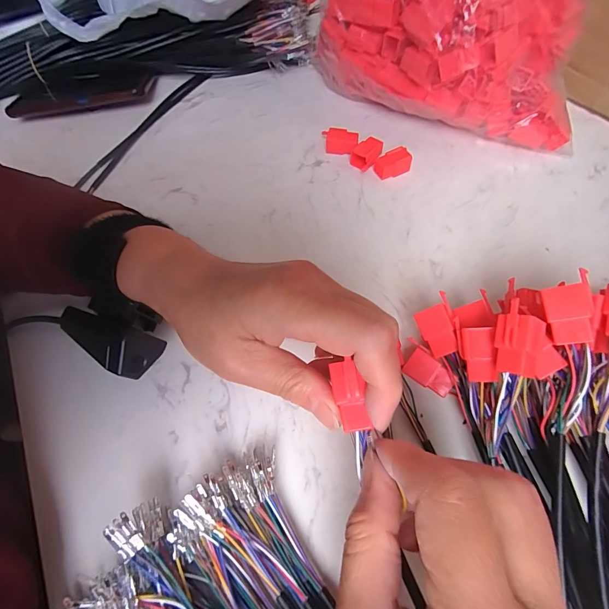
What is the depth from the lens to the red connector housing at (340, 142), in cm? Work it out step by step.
Edges: (321, 135), (358, 135)
Physical size across the line of sight ≈ 3.7 cm
Size in the image = 358 - 321 = 37 px
Focal length ≈ 340 px
Distance from the camera = focal length * physical size / size in the image = 340 * 3.7 / 37 = 34.0 cm
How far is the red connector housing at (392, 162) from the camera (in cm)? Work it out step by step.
Edges: (374, 172), (411, 155)
Physical size across the line of sight ≈ 3.8 cm
Size in the image = sqrt((411 - 374)^2 + (172 - 155)^2) = 41 px
Distance from the camera = focal length * physical size / size in the image = 340 * 3.8 / 41 = 31.5 cm
